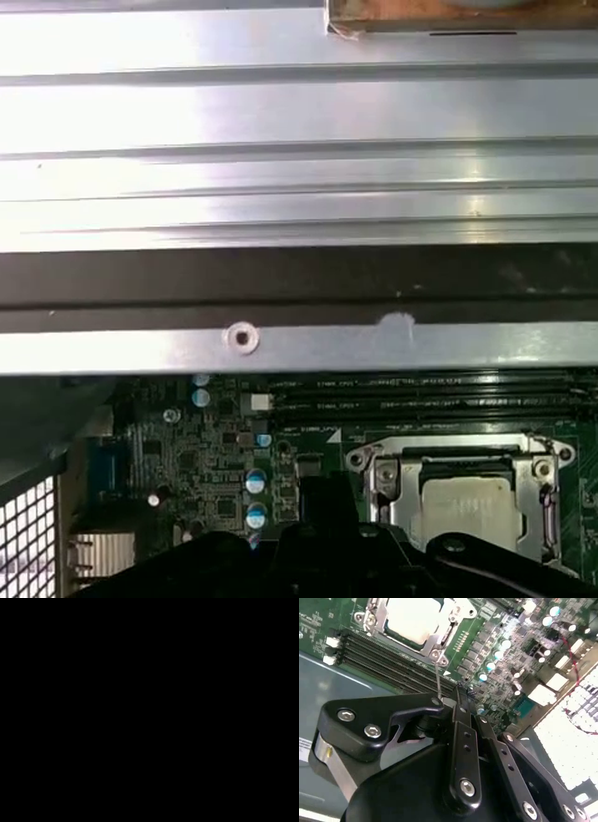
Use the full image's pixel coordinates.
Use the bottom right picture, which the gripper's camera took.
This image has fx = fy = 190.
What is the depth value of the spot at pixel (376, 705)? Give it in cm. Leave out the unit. 8.5
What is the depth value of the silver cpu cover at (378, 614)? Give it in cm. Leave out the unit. 17.2
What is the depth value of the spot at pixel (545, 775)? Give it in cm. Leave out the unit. 9.4
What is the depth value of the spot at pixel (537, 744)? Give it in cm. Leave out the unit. 18.7
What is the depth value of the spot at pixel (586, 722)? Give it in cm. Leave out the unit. 15.1
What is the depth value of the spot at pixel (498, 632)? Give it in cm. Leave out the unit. 18.4
